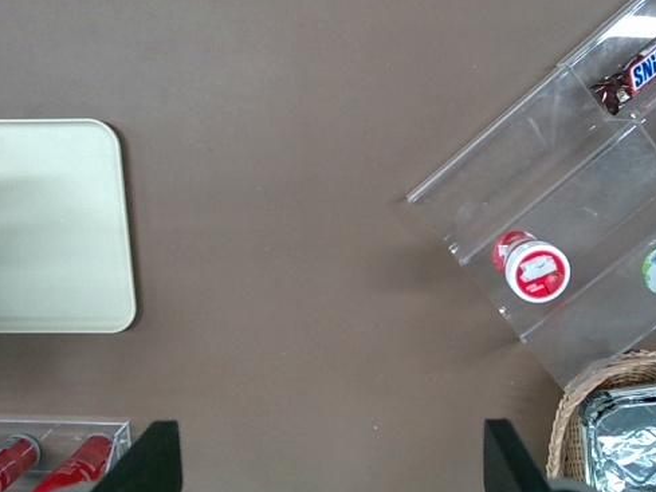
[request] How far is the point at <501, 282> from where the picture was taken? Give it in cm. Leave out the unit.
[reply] 61.1
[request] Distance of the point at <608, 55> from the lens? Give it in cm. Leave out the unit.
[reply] 54.5
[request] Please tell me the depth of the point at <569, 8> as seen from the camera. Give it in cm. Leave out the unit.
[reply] 54.4
